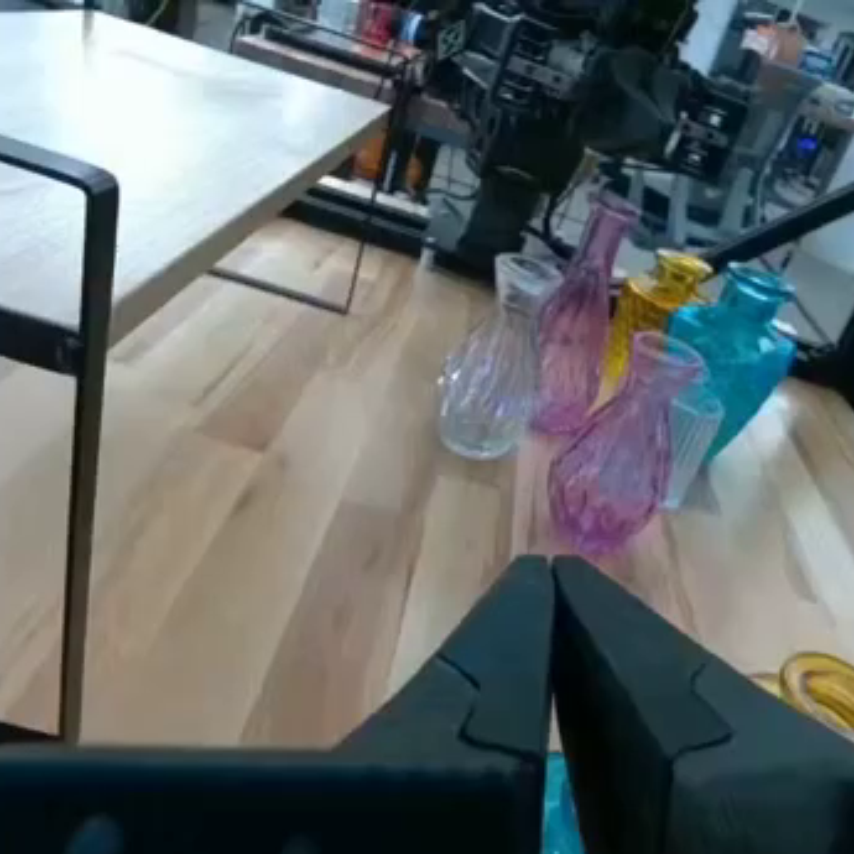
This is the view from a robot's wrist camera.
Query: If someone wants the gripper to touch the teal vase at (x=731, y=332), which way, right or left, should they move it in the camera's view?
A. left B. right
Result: B.
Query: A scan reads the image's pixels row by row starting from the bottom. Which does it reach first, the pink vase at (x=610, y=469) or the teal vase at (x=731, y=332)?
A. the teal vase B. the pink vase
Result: B.
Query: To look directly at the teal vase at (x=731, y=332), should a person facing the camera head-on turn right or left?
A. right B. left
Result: B.
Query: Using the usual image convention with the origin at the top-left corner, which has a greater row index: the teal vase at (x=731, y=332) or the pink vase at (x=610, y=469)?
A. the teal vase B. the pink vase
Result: B.
